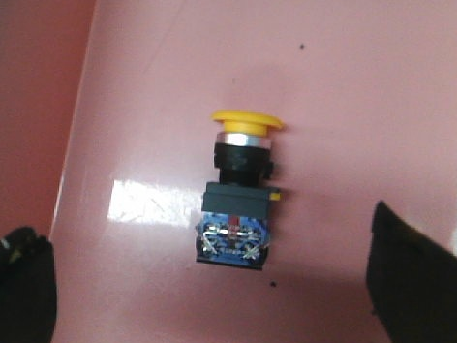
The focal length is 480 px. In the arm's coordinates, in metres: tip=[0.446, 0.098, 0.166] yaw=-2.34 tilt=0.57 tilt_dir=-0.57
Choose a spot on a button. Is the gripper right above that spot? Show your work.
Button: at (240, 199)
Going straight down, the gripper lands at: (239, 241)
Error right in the picture ≈ 0.002 m
Error up in the picture ≈ 0.020 m
Picture right, in the arm's axes = (cos(yaw), sin(yaw)) = (cos(-2.34), sin(-2.34)) = (-0.696, -0.718)
Picture up, in the arm's axes = (-sin(yaw), cos(yaw)) = (0.718, -0.696)
Move = error right · picture right + error up · picture up = 0.002 · (-0.696, -0.718) + 0.020 · (0.718, -0.696) = (0.013, -0.015) m
Target = tip + move = (0.446, 0.098) + (0.013, -0.015) = (0.459, 0.083) m
Length of the move = √(0.013² + (-0.015)²) = 0.01985 m
Lined up (within 0.02 m)? 0.01985 < 0.02, so yes
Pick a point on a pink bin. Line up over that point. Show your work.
Pink bin: at (327, 34)
Going straight down, the gripper lands at: (239, 241)
Error right in the picture ≈ 0.053 m
Error up in the picture ≈ 0.112 m
Picture right, in the arm's axes = (cos(yaw), sin(yaw)) = (cos(-2.34), sin(-2.34)) = (-0.696, -0.718)
Picture up, in the arm's axes = (-sin(yaw), cos(yaw)) = (0.718, -0.696)
Move = error right · picture right + error up · picture up = 0.053 · (-0.696, -0.718) + 0.112 · (0.718, -0.696) = (0.044, -0.116) m
Target = tip + move = (0.446, 0.098) + (0.044, -0.116) = (0.490, -0.018) m
Length of the move = √(0.044² + (-0.116)²) = 0.124 m
Lined up before moving (within 0.02 m)? 0.124 ≥ 0.02, so no
